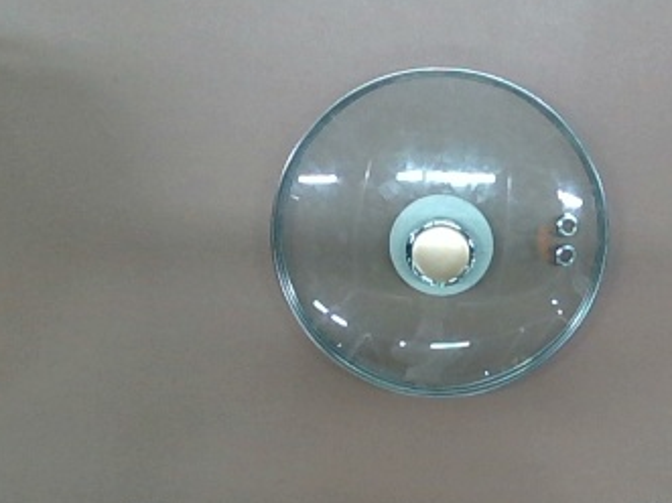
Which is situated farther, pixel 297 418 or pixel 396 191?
pixel 297 418

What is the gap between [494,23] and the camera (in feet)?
1.731

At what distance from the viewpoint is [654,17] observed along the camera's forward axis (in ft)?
1.676

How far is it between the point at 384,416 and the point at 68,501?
25.5cm

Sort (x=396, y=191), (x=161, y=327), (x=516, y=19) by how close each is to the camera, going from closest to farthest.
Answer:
(x=516, y=19) → (x=396, y=191) → (x=161, y=327)

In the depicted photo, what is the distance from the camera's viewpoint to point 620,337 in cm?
55.9

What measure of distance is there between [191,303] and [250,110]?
0.148m

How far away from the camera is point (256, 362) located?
0.600m

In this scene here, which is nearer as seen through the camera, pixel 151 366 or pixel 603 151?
pixel 603 151

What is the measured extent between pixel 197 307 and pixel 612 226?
30.7 cm

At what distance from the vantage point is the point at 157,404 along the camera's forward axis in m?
0.617

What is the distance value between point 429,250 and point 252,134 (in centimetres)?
15.7

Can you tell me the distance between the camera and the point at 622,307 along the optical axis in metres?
0.554

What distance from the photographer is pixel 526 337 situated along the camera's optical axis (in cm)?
56.9

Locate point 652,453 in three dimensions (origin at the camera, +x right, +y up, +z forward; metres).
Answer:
(0.239, -0.154, 0.573)

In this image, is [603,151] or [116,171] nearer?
[603,151]

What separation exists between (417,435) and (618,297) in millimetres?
182

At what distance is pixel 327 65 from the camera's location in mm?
550

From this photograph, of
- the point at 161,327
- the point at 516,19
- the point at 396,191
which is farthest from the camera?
the point at 161,327

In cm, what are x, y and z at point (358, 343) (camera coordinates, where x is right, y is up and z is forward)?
(1.8, -6.8, 58.5)

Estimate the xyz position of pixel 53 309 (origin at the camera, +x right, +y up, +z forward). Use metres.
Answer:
(-0.204, -0.042, 0.613)

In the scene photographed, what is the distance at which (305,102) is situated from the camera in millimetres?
557

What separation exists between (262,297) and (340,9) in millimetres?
213
